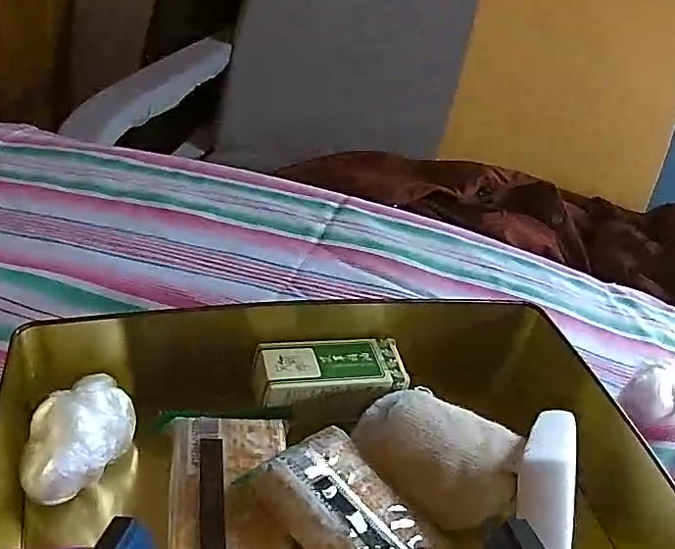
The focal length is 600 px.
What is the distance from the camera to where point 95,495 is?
0.763ft

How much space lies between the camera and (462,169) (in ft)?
2.347

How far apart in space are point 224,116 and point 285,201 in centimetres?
59.6

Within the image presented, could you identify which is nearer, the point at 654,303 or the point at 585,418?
the point at 585,418

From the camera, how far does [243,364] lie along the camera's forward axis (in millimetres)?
296

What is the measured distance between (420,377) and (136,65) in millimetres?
1231

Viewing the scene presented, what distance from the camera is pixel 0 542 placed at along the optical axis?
0.174 m

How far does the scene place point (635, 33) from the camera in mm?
858

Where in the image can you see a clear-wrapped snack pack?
(370, 544)

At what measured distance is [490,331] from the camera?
12.89 inches

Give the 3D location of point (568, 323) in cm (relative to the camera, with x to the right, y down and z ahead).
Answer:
(17.1, 3.2, 42.2)

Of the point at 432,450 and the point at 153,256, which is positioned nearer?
the point at 432,450

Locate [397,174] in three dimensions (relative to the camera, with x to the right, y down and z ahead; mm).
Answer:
(72, -123, 726)

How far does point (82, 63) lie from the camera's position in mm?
1308

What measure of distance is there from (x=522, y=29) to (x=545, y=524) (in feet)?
2.921

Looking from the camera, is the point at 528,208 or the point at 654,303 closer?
the point at 654,303

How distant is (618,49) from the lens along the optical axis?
86.9cm

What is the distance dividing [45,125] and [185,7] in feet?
1.548
